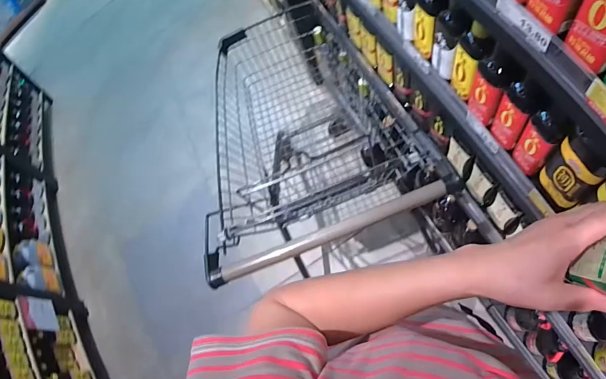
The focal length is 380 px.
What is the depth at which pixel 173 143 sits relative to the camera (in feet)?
6.094

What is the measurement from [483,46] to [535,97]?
0.434 feet

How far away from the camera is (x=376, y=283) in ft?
1.054

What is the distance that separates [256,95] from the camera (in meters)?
1.263

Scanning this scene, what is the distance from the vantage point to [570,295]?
23.8cm

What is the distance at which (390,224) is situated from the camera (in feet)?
4.697

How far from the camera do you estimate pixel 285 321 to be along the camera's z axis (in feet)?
1.113

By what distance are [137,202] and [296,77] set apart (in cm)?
113.1

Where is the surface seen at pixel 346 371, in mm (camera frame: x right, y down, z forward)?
(25, 136, 263)

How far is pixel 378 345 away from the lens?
1.015ft

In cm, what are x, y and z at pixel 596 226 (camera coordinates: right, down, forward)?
(21.1, 3.1, 22.0)

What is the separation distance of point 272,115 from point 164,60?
1.266 meters

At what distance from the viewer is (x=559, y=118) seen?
1.399 feet

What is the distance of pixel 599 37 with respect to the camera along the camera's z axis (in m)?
0.274

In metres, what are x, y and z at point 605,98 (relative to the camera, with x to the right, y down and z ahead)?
(0.311, -0.097, 0.301)
